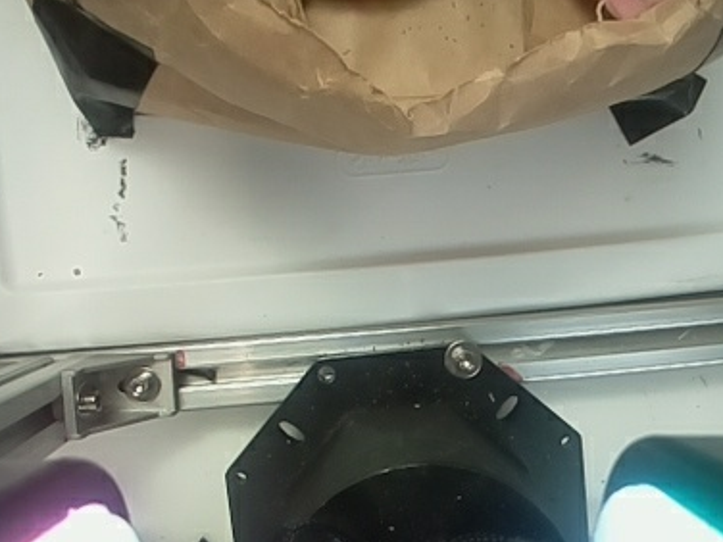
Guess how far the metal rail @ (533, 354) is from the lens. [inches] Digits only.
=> 11.3
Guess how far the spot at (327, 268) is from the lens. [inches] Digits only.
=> 11.1
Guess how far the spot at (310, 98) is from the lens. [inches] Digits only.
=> 6.4
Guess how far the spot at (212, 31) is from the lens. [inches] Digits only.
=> 6.2
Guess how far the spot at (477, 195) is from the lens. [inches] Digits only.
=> 11.2
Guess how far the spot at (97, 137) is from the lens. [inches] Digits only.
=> 11.1
